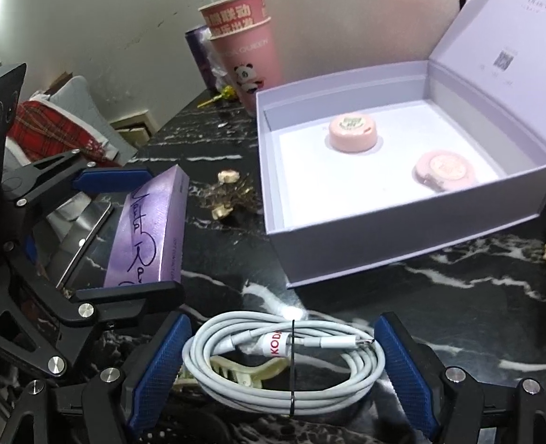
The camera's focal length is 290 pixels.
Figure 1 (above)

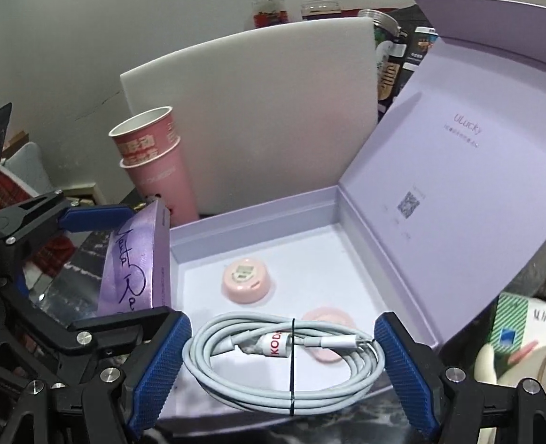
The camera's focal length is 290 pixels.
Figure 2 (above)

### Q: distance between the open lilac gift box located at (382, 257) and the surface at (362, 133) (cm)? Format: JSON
{"value_cm": 14.5}

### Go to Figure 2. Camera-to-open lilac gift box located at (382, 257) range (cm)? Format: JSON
{"value_cm": 24.7}

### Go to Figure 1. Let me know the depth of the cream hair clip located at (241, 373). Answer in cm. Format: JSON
{"value_cm": 14.9}

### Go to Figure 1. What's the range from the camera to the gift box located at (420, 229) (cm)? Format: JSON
{"value_cm": 16.9}

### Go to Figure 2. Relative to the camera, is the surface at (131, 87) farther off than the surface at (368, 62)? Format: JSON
{"value": true}

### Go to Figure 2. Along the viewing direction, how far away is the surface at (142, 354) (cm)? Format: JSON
{"value_cm": 8.1}

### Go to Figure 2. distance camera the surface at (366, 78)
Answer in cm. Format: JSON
{"value_cm": 26.5}

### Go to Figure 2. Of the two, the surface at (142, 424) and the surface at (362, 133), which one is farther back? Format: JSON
{"value": "surface at (362, 133)"}

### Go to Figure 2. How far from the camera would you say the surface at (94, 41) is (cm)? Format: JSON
{"value_cm": 55.4}

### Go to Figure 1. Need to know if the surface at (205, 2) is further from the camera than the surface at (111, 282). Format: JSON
{"value": true}

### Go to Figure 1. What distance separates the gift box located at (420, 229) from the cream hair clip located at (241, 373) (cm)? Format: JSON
{"value_cm": 14.1}

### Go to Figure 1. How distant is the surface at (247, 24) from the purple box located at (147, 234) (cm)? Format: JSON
{"value_cm": 28.5}

